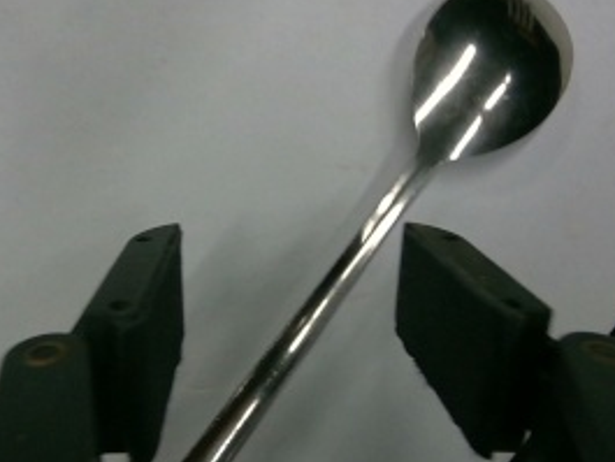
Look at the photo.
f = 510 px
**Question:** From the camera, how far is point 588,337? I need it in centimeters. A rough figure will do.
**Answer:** Around 7 cm.

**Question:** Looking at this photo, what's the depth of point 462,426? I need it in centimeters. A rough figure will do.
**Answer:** The depth is 8 cm.

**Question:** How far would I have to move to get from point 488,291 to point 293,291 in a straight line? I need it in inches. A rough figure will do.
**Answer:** I'd say 2 in.

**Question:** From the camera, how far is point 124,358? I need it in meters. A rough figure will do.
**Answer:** Close to 0.06 m.

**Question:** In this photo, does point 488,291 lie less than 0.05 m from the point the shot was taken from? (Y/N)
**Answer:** N

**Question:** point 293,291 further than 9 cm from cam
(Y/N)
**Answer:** Y

